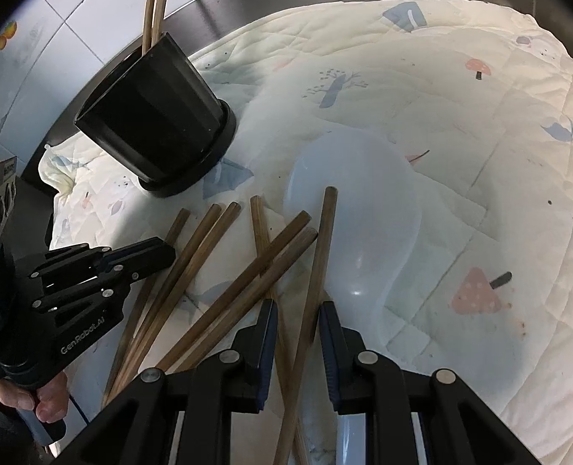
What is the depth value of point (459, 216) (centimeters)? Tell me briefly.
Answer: Roughly 11.8 cm.
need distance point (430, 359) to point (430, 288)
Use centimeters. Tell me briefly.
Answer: Just about 3.5 cm.
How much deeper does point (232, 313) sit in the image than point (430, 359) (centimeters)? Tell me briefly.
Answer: Close to 4.2 cm.
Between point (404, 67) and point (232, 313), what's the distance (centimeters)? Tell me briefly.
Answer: 23.4 cm
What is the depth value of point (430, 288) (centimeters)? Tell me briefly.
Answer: Around 11.1 cm.
